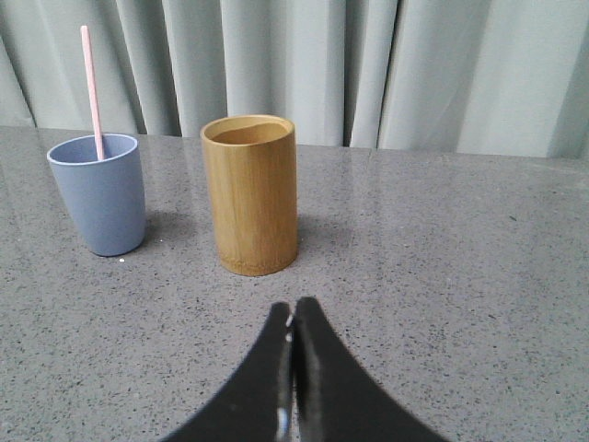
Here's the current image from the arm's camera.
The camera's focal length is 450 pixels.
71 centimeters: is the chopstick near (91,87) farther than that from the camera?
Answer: no
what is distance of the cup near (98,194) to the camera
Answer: approx. 40.4 centimeters
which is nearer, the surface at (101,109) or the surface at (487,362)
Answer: the surface at (487,362)
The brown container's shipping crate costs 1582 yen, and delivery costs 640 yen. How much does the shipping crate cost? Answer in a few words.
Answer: 1582 yen
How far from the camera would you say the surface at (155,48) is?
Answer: approx. 72.9 centimeters
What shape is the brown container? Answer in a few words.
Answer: a round cylinder
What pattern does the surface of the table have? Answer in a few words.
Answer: fine grey speckles
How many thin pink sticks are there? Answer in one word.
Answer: One
